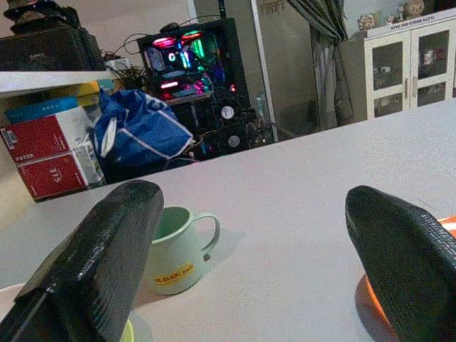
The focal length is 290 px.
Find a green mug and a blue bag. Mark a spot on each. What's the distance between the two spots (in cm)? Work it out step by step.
Green mug: at (174, 266), depth ≈ 32.3 cm
Blue bag: at (138, 132), depth ≈ 82.5 cm
Offset in the image plane ≈ 29.6 cm
Depth offset = 82.5 − 32.3 = 50.2 cm
Straight-line distance = √(offset in the image plane² + depth offset²) = √(29.6² + 50.2²) = 58.3 cm
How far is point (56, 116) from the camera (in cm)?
71.7
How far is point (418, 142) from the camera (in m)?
0.571
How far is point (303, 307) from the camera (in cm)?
27.8
